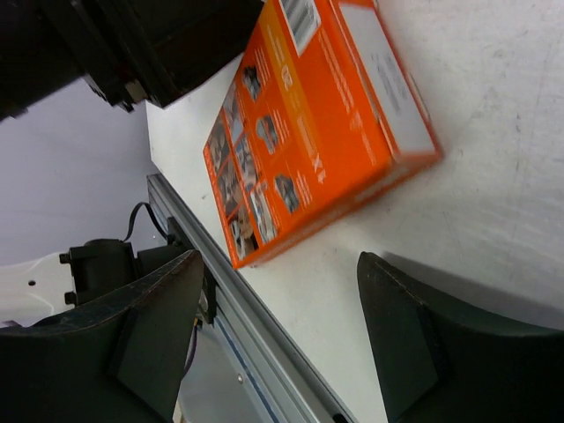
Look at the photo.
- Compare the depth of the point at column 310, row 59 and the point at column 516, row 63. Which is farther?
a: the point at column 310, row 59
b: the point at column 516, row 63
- a
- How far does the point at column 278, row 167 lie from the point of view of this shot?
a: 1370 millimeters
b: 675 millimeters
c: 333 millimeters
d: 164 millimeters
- d
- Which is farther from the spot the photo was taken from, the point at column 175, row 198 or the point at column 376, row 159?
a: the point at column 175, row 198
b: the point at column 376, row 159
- a
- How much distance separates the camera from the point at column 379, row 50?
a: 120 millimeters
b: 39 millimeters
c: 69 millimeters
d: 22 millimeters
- a
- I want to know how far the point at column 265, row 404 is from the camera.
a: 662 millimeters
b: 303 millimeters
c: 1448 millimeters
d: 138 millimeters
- b
